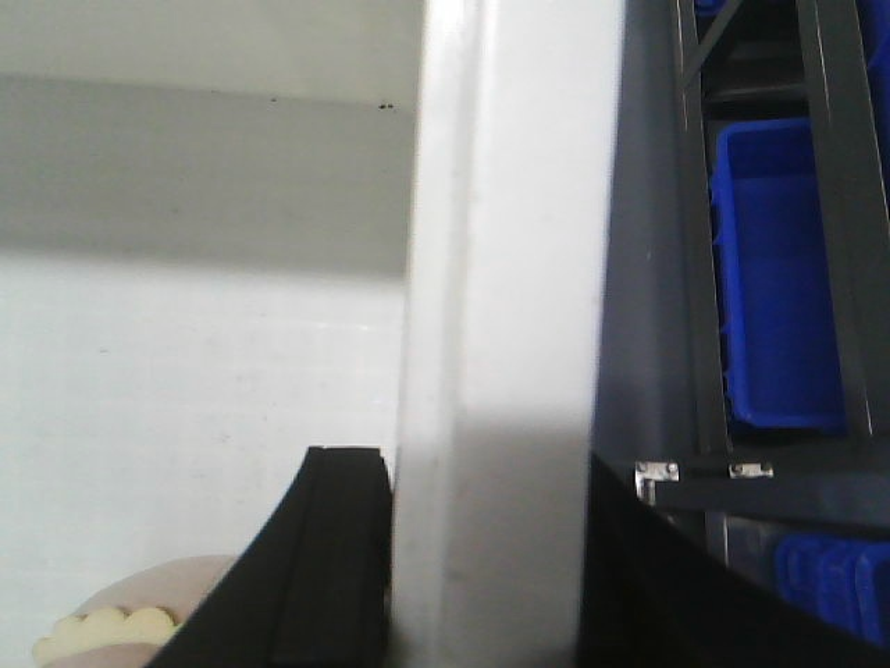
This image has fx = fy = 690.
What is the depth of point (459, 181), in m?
0.08
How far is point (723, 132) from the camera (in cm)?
93.9
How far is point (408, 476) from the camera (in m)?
0.08
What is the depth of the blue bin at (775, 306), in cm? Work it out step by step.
Real span ≈ 41.3 cm
Opposite edges: (757, 121), (788, 427)
Span in the image = √((788 − 757)² + (427 − 121)²) = 308 px
Distance from the camera = focal length × real span ÷ span in the image = 690 × 41.3 ÷ 308 = 92.5 cm
